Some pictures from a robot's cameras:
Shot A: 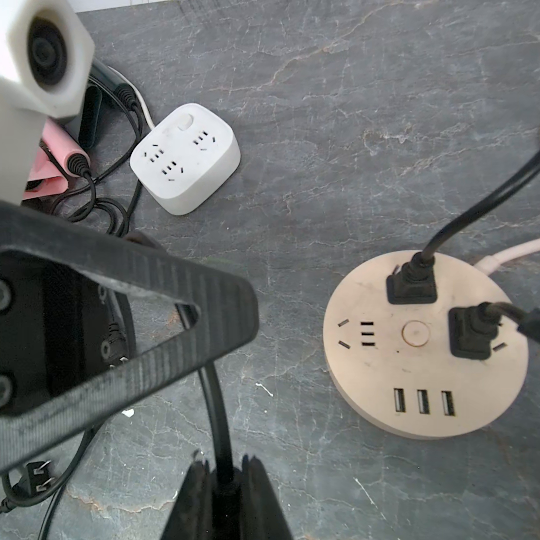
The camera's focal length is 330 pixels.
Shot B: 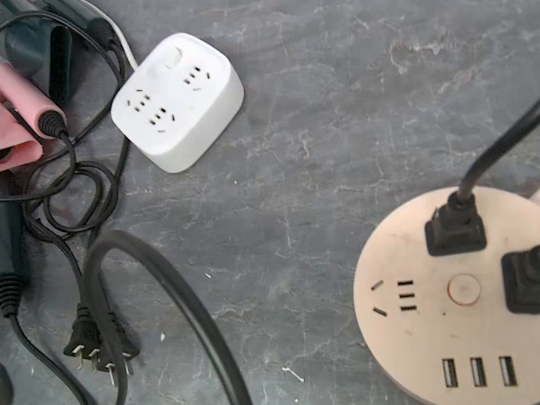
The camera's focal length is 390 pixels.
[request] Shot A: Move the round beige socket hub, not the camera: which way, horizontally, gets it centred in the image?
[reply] left
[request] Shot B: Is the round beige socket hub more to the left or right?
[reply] right
